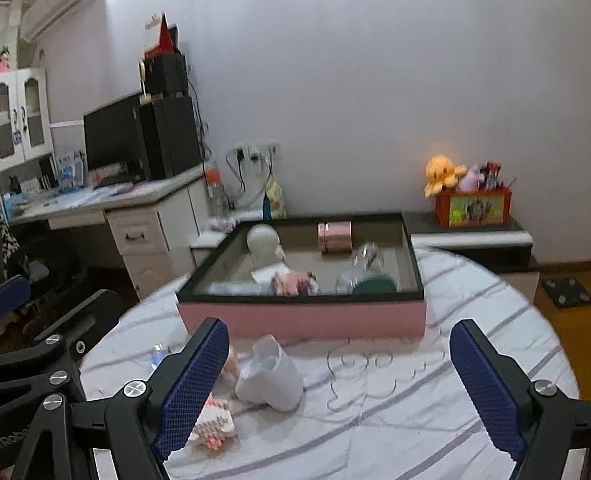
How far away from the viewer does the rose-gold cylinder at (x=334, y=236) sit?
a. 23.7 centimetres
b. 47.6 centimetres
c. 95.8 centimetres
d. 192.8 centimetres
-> b
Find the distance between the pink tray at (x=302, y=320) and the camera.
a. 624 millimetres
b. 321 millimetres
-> b
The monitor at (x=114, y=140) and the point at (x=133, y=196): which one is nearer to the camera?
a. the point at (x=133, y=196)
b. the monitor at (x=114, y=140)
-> a
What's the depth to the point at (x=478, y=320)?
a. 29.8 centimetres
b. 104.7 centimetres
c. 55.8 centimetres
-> a
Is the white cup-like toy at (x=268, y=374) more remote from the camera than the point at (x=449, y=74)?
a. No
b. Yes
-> a
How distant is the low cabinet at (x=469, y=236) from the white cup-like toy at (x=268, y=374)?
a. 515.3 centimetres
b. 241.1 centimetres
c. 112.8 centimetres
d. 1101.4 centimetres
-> c
